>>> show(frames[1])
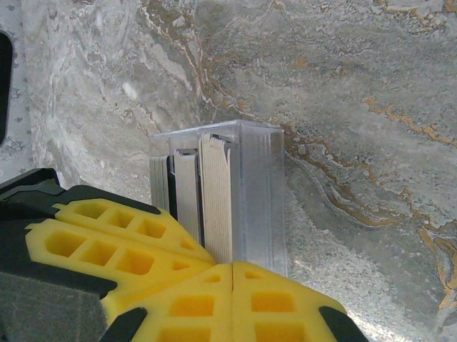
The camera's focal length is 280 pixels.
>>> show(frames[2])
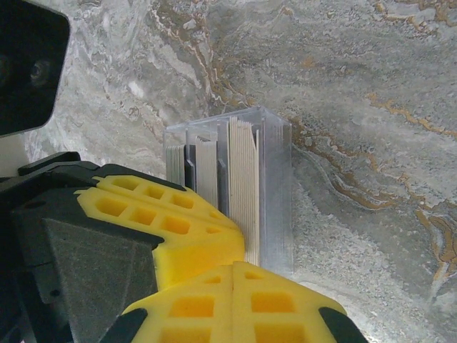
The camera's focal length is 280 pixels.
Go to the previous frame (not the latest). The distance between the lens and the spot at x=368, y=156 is 13.7 cm.
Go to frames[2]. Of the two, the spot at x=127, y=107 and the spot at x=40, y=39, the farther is the spot at x=127, y=107.
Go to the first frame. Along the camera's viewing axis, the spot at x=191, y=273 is 9.2 cm out.
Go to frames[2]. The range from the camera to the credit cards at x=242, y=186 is 11.9 cm.
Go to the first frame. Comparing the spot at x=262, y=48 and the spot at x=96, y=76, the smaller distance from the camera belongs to the spot at x=262, y=48.
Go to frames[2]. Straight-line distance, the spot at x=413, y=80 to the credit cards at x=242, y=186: 10.3 cm.
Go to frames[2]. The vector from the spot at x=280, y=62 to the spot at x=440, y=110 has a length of 9.7 cm.
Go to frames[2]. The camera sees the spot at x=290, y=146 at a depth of 18.2 cm.
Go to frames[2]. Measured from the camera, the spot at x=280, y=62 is 18.7 cm away.
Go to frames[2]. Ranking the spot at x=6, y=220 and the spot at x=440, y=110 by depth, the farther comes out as the spot at x=440, y=110.
